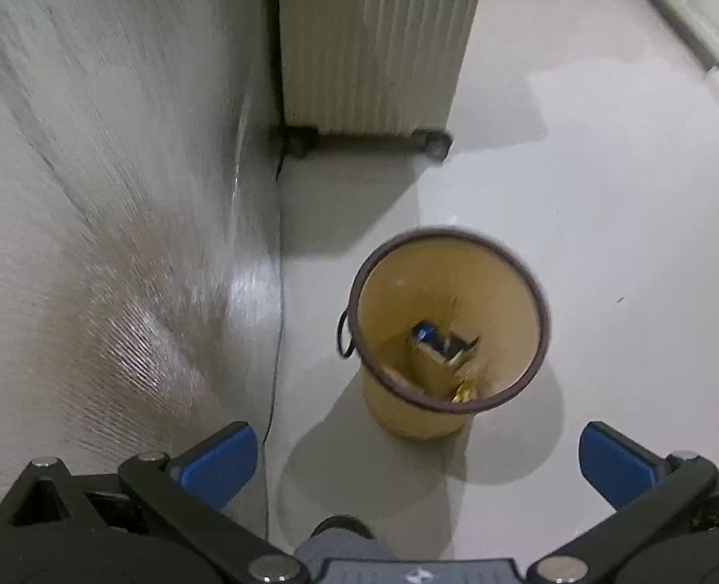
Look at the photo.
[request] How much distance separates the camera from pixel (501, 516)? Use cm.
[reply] 68.6 cm
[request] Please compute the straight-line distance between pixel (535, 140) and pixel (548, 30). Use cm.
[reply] 64.4 cm
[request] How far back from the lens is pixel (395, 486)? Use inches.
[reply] 27.9 in
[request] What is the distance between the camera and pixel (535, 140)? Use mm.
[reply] 1104 mm
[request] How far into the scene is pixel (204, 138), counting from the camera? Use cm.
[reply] 40.6 cm
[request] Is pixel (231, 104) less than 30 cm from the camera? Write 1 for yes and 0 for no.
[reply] 0
